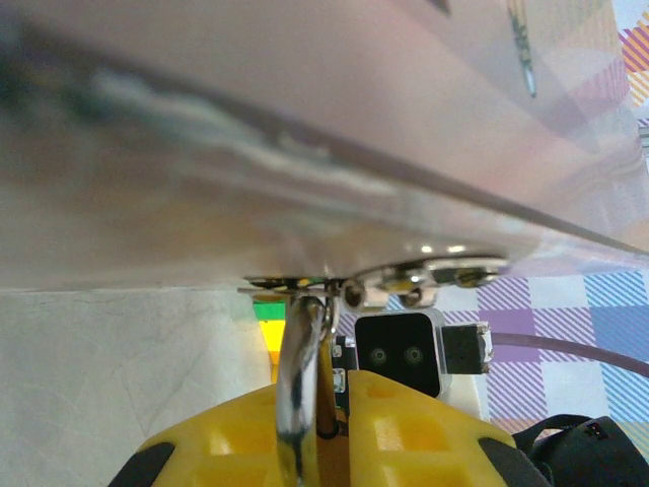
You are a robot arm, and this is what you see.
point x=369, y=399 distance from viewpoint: 3.0in
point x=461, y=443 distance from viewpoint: 2.4in
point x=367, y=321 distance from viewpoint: 8.0in
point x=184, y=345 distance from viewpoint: 9.2in
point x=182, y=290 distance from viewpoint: 9.3in
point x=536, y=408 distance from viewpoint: 25.1in
